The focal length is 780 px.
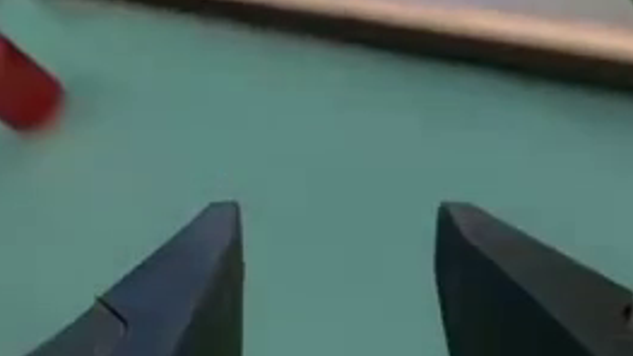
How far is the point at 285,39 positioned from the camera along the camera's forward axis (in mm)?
602

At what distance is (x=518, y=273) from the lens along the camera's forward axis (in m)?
0.084

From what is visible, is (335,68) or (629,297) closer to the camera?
(629,297)

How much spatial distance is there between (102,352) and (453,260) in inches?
1.92

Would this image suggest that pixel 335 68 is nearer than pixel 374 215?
No

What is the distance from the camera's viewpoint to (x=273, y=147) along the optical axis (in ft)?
1.825

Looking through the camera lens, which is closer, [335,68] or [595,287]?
[595,287]

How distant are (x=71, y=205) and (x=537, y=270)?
0.574 meters

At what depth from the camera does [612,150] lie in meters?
0.449

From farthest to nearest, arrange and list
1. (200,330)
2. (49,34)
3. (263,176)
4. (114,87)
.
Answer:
(49,34)
(114,87)
(263,176)
(200,330)

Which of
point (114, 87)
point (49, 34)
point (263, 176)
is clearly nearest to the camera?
point (263, 176)

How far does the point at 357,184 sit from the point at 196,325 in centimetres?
44.4

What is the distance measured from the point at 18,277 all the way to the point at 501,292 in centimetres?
57.9

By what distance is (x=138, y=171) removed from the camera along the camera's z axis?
601mm

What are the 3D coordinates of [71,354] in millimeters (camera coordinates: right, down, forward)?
(-20, 14, 64)

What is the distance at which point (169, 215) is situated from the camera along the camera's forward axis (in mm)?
568

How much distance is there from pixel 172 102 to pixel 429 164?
0.231m

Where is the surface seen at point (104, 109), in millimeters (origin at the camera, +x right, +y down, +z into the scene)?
(-180, -59, 654)

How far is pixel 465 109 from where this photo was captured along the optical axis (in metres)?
0.503

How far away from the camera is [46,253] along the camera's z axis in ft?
1.976

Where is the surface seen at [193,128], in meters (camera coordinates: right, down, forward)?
(-0.095, -0.039, 0.598)

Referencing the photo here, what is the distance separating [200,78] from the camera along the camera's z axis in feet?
2.040
